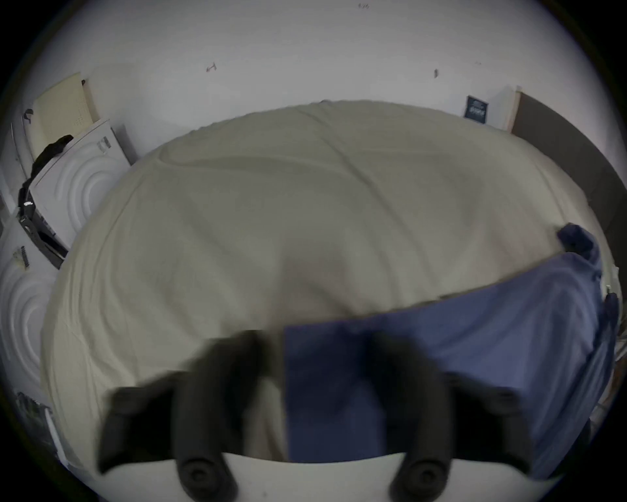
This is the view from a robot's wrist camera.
What is the depth value of the spot at pixel [291, 138]? A rough figure will do.
It's roughly 268 millimeters from the lens.
How far would I have to move to get from the spot at pixel [291, 138] to the spot at pixel [163, 192] in a straight line? A rough figure will do.
That's roughly 226 millimeters.
In terms of depth, which comes first from the camera: the spot at pixel [445, 228] or the spot at pixel [163, 192]?
The spot at pixel [445, 228] is nearer the lens.
Distance between the spot at pixel [214, 108] and the spot at pixel [445, 228] please
A rough figure will do.
Roughly 963 millimeters.
How far away does the spot at pixel [214, 108] sit from the point where this was shot? A rough figure will do.
That's 596 millimeters.
does the camera sit more than 300 millimeters from the spot at pixel [340, 167]
Write 1 for yes and 0 for no.
0
Camera-to-spot at pixel [253, 312] range? A rough figure will do.
Looks like 107 millimeters.
